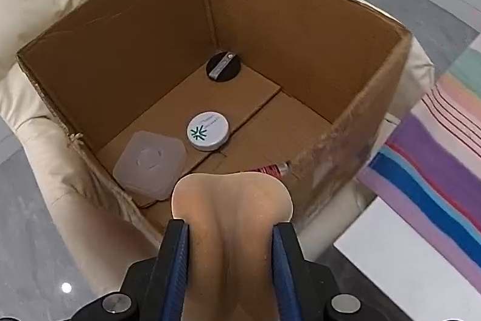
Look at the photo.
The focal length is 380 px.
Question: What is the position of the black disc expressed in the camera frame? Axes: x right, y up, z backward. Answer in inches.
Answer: (-0.2, 4.1, -22.0)

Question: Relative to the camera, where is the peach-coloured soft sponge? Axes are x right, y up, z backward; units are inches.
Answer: (0.0, -0.9, -5.1)

